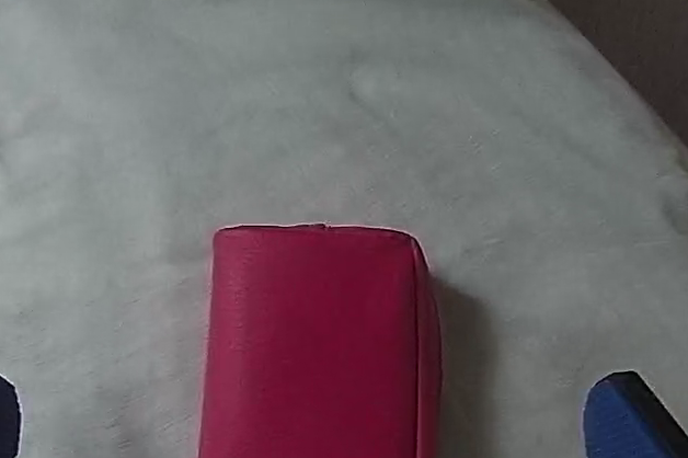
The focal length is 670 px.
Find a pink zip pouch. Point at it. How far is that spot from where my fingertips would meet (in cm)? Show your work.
Where the fingertips would meet: at (302, 371), depth ≈ 12.9 cm
Pink zip pouch: at (319, 389), depth ≈ 16.4 cm
Forward = object depth − fingertip depth = 16.4 − 12.9 = 3.5 cm
Right of the fingertips ≈ 0.4 cm
Down from the fingertips ≈ 1.5 cm
Straight-line distance = √(forward² + right² + down²) = √(3.5² + 0.4² + 1.5²) = 3.8 cm
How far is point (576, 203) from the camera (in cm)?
20.6
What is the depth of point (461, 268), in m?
0.20
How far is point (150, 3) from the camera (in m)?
0.27
